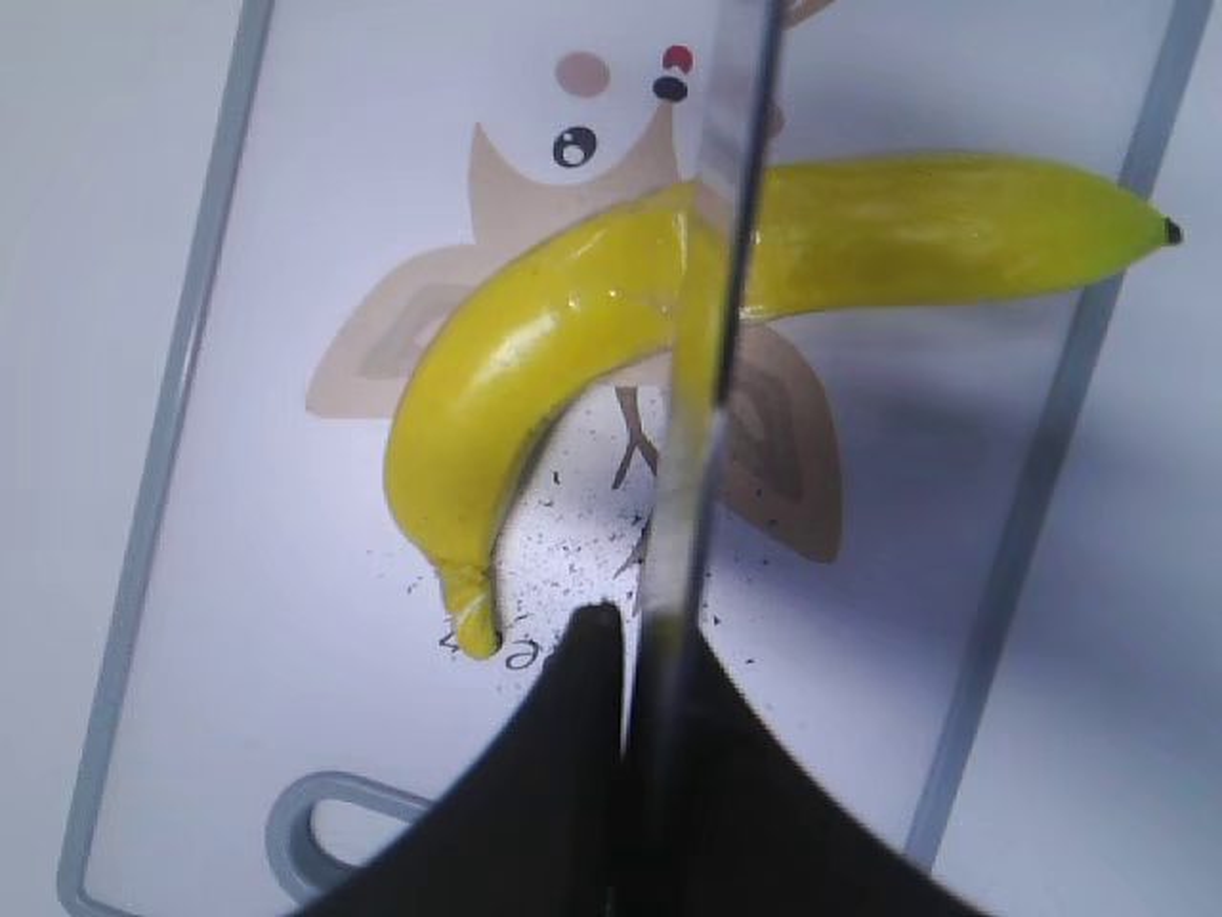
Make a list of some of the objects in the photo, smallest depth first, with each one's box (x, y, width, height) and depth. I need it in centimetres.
yellow banana: [384, 153, 796, 506], 19.4 cm
white cutting board: [86, 0, 1086, 915], 23.9 cm

